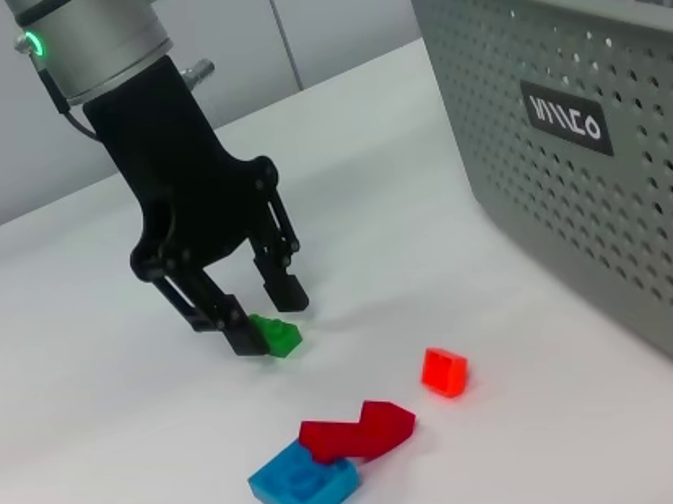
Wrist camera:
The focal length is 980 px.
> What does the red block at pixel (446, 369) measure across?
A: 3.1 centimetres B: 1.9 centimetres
B: 1.9 centimetres
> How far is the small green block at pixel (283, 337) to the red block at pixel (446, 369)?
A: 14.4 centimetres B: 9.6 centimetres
B: 9.6 centimetres
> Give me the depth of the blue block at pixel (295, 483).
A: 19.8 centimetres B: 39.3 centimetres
B: 39.3 centimetres
